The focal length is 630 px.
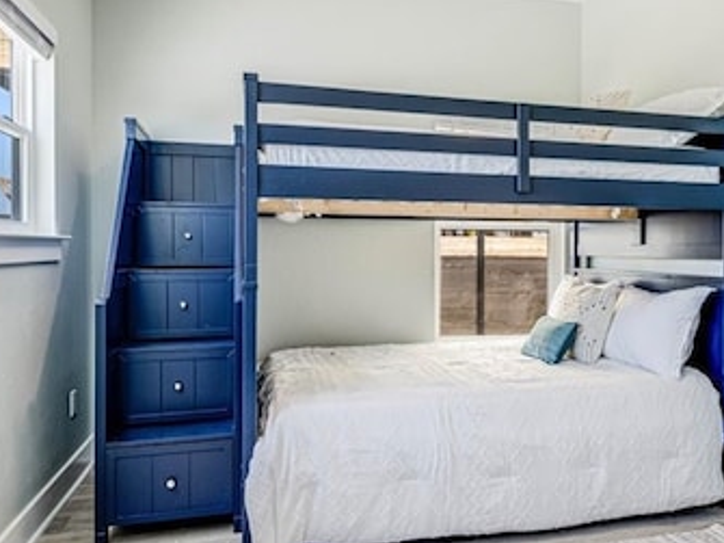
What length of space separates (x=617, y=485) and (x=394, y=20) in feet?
9.26

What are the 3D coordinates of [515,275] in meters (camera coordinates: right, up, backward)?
(1.03, -0.03, -4.05)

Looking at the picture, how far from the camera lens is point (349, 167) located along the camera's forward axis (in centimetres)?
229

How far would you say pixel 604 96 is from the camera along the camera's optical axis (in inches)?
134

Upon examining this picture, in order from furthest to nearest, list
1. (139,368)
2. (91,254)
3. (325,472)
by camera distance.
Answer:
1. (91,254)
2. (139,368)
3. (325,472)

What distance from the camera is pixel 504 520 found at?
2.32 m

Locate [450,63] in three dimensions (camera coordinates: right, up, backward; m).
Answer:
(0.56, 1.28, -3.82)

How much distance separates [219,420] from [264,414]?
0.42m

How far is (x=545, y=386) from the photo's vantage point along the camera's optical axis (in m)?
2.45

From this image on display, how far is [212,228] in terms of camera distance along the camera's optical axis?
2.92 metres

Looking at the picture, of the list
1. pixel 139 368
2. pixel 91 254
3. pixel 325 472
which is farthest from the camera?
pixel 91 254

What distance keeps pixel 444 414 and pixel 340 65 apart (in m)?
2.23

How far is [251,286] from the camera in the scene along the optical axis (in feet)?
7.49

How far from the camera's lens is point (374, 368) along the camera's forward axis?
2859 millimetres

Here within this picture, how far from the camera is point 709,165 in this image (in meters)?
2.50

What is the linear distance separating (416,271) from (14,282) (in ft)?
6.81

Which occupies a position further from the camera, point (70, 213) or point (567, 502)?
point (70, 213)

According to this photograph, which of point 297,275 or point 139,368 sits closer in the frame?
point 139,368

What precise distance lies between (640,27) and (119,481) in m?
3.33

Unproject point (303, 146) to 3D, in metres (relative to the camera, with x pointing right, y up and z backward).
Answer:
(-0.19, 0.44, -2.25)

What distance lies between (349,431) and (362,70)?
7.43ft

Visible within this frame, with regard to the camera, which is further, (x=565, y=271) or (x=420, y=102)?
(x=565, y=271)

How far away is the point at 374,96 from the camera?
226cm
